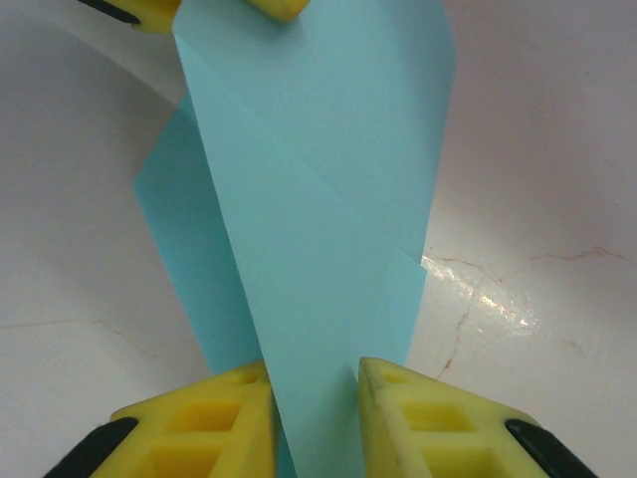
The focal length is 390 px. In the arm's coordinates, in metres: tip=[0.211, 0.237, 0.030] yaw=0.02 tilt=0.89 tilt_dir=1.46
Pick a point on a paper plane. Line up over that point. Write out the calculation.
Paper plane: at (318, 199)
Where the gripper would land: (322, 378)
Error right in the image ≈ 0.000 m
Error up in the image ≈ 0.052 m
Image right, in the arm's axes = (cos(yaw), sin(yaw)) = (cos(0.02), sin(0.02)) = (1.000, 0.020)
Image up, in the arm's axes = (-sin(yaw), cos(yaw)) = (-0.020, 1.000)
Move = error right × image right + error up × image up = 0.000 × (1.000, 0.020) + 0.052 × (-0.020, 1.000) = (-0.001, 0.052) m
Target = tip + move = (0.211, 0.237) + (-0.001, 0.052) = (0.210, 0.289) m
Distance to move = √((-0.001)² + 0.052²) = 0.052 m
Already lined up (within 0.02 m)? 0.052 ≥ 0.02, so no
